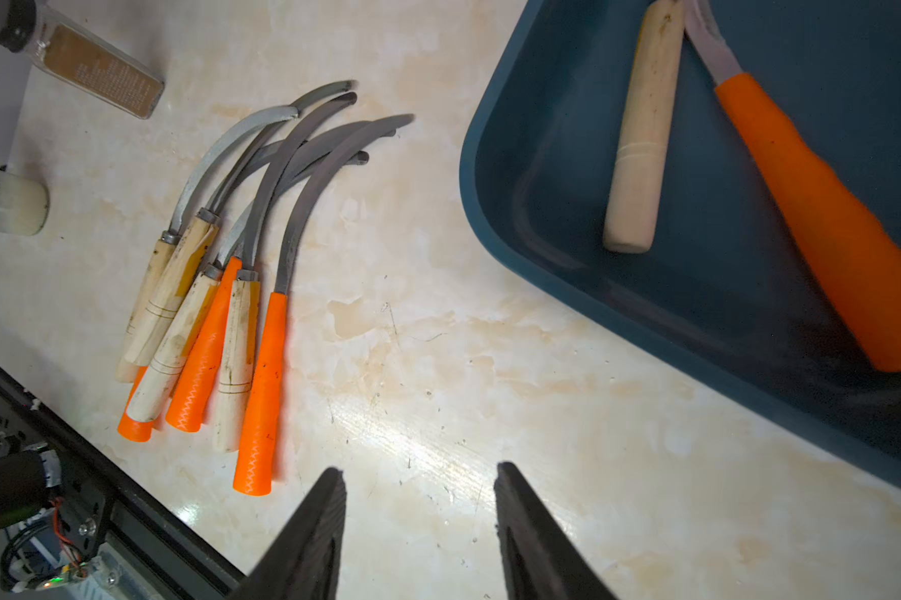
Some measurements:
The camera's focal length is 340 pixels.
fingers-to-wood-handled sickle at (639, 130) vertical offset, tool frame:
8.0 centimetres up
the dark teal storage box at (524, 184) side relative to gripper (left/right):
Right
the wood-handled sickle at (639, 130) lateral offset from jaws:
11.4 centimetres right
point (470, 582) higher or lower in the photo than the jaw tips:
Lower
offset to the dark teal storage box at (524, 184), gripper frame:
6.4 centimetres right, 5.0 centimetres up and 16.1 centimetres forward
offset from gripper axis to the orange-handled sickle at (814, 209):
18.3 centimetres right and 5.0 centimetres up
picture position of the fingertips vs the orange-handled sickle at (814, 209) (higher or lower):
Lower
